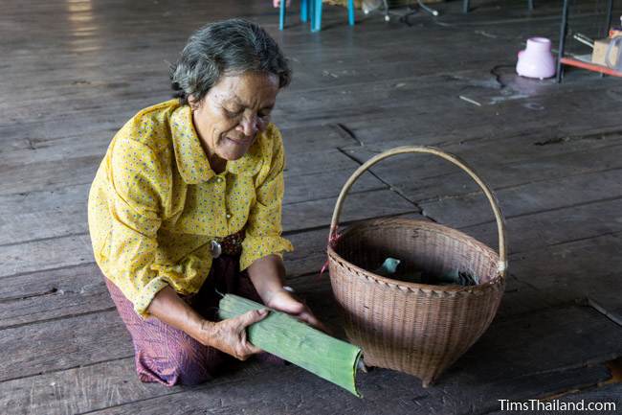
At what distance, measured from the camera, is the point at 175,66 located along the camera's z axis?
1.40 m

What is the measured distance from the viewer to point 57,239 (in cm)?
205

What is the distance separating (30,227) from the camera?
2.11 m

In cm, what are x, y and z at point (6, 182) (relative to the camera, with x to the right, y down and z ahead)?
(-101, -8, 241)

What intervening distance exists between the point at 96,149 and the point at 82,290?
3.41 feet

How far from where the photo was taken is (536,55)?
3.65 m

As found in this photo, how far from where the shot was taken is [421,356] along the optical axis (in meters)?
1.36

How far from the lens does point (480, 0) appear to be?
586 cm

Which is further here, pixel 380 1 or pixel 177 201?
pixel 380 1

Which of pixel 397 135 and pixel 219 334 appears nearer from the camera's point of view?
pixel 219 334

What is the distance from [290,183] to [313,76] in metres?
1.40

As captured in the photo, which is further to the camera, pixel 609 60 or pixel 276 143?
pixel 609 60

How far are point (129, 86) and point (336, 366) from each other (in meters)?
2.58

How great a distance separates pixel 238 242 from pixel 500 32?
11.9 feet

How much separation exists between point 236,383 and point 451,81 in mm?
2525

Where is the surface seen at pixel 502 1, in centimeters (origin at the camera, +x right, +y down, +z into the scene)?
(155, -166, 587)

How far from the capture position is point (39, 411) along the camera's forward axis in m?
1.39

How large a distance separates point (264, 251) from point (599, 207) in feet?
3.97

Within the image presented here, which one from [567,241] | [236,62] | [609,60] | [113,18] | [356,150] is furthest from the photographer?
[113,18]

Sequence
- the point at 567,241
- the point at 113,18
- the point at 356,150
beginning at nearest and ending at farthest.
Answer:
1. the point at 567,241
2. the point at 356,150
3. the point at 113,18

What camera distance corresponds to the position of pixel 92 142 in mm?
2795

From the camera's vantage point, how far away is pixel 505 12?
5430 millimetres

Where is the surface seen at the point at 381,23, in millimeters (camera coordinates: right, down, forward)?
(490, -1281, 5066)
